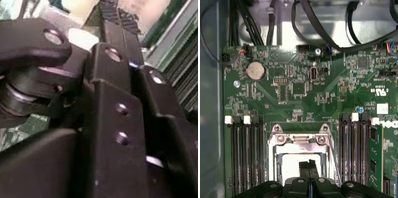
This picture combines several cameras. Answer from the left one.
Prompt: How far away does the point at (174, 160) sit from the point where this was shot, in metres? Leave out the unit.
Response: 0.094

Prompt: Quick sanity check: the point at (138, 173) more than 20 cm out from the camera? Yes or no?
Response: no

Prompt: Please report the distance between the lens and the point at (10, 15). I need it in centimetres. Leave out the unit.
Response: 18.1

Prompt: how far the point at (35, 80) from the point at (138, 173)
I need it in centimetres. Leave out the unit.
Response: 4.3

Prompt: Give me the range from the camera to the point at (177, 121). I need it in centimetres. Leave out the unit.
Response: 10.3

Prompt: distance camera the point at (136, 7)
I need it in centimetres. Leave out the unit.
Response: 17.7

